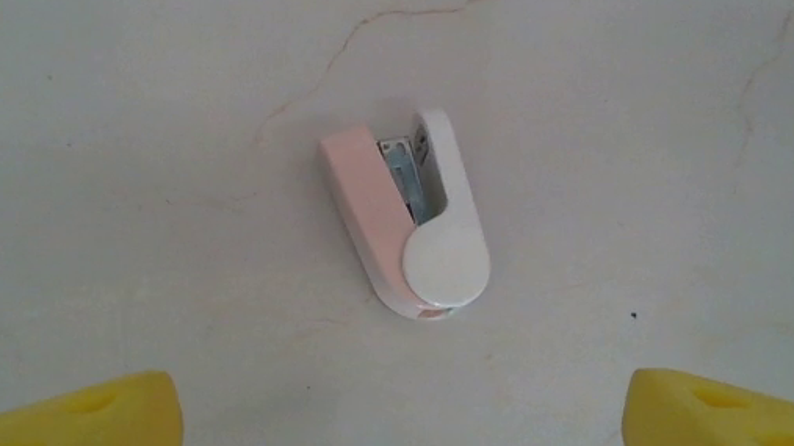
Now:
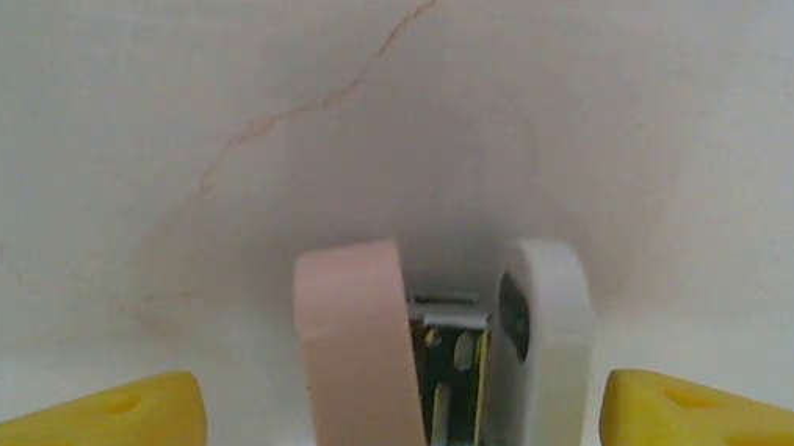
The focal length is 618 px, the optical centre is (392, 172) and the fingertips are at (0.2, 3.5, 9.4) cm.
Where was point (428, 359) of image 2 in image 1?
[387, 158]
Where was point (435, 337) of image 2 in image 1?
[388, 150]
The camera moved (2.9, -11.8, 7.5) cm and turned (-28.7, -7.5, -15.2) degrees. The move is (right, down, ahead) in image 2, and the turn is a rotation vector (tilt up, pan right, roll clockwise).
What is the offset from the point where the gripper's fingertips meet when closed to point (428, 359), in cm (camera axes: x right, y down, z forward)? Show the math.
Same point in image 1: (387, 158)
Lens distortion: small
Corrected for the turn = (387, 158) rotated by (28.7, 7.5, 15.2) degrees = (525, -172)
Shift in y = -172 - 359 = -531 px
Pixels from centre = -172 - 172 = -344 px
Depth = (focal length × move down - pixels from centre × move ahead) / shift = (618 × (-11.8) - (-344) × 7.5) / (-531) = (-7292.4 - (-2580)) / (-531) = -4712.4 / (-531) = 8.9 cm
Right of the camera = (x - centre x) × depth / focal length = (428 - 392) × 8.9 / 618 = 0.5 cm
Down from the camera = (y - centre y) × depth / focal length = (359 - 172) × 8.9 / 618 = 2.7 cm
From the fingertips = (right, down, depth) - fingertips = (0.5, 2.7, 8.9) - (0.2, 3.5, 9.4) = (0.3, -0.8, -0.5) cm
Between the fingers? yes
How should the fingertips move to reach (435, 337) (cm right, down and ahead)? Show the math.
Same point in image 1: (388, 150)
Lens distortion: small
Corrected for the turn = (388, 150) rotated by (28.7, 7.5, 15.2) degrees = (530, -182)
Shift in y = -182 - 337 = -519 px
Pixels from centre = -182 - 172 = -354 px
Depth = (focal length × move down - pixels from centre × move ahead) / shift = (618 × (-11.8) - (-354) × 7.5) / (-519) = (-7292.4 - (-2655)) / (-519) = -4637.4 / (-519) = 8.9 cm
Right of the camera = (x - centre x) × depth / focal length = (435 - 392) × 8.9 / 618 = 0.6 cm
Down from the camera = (y - centre y) × depth / focal length = (337 - 172) × 8.9 / 618 = 2.4 cm
From the fingertips = (right, down, depth) - fingertips = (0.6, 2.4, 8.9) - (0.2, 3.5, 9.4) = (0.4, -1.1, -0.5) cm
Between the fingers? maybe
